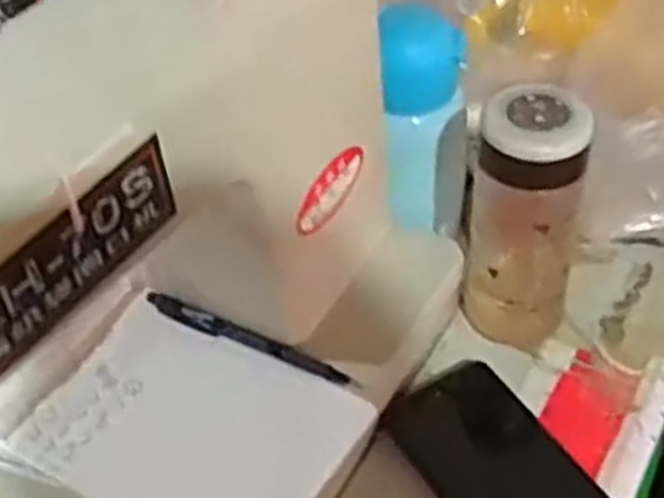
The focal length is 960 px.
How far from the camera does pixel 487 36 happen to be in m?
0.665

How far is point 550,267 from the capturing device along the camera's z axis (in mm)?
592

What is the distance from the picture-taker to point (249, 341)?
569 millimetres

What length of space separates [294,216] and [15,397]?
185 mm

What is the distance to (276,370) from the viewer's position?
1.833 feet

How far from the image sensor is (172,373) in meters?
0.560

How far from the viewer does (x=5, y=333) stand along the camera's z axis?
36.5 cm

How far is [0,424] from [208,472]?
0.393 ft

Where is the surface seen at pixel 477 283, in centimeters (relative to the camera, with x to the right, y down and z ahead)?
(9.4, 2.2, 61.2)

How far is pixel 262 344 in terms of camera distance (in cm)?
56.8

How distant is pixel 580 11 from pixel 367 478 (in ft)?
1.125

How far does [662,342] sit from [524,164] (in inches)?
6.86

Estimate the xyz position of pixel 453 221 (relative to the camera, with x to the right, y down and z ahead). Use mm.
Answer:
(83, -18, 652)

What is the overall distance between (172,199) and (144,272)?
0.608 feet

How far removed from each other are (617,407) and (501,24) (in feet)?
0.882

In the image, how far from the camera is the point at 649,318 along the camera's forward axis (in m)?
0.633

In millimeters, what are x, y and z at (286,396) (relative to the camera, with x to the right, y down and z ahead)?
(-25, 83, 548)

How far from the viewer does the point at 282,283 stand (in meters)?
0.538
